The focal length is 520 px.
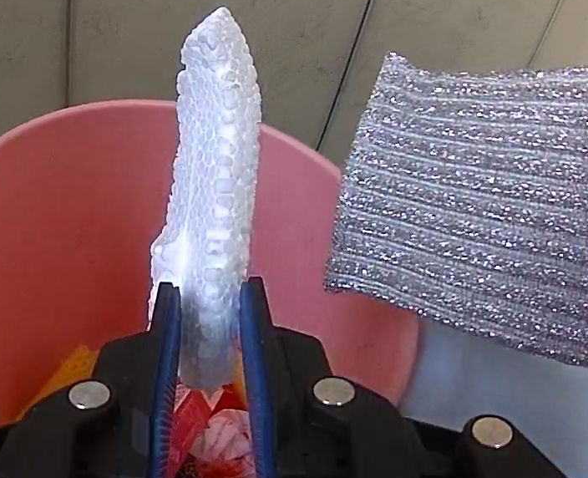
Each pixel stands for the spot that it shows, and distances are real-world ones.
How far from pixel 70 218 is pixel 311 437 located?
0.846 feet

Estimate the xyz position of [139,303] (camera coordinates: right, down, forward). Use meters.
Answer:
(-0.113, 0.050, 0.371)

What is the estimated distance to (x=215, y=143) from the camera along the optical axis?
13.2 cm

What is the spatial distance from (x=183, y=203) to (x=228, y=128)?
0.078 ft

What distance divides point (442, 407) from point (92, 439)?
172 millimetres

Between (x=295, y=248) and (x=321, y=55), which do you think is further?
(x=321, y=55)

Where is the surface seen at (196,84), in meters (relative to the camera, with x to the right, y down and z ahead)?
(-0.026, -0.042, 0.135)

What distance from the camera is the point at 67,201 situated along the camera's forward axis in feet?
0.933

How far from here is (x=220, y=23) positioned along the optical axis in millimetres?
132

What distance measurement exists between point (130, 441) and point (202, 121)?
0.088 meters

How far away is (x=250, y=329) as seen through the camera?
10.3 cm

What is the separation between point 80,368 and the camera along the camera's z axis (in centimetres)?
32.5

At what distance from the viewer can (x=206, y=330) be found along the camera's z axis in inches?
4.98

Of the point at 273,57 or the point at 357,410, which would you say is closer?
the point at 357,410

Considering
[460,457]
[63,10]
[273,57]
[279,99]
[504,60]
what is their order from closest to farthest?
[460,457]
[63,10]
[273,57]
[279,99]
[504,60]

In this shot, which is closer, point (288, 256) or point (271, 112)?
point (288, 256)

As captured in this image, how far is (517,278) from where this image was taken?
0.145m

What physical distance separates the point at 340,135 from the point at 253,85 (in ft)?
2.378

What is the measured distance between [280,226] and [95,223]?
0.118m

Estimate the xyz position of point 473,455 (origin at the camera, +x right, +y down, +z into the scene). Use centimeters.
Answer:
(2.8, 3.4, 7.1)

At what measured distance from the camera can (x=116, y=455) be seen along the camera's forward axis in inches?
2.82

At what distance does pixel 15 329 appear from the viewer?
0.874ft

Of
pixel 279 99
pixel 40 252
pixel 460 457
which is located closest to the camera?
pixel 460 457
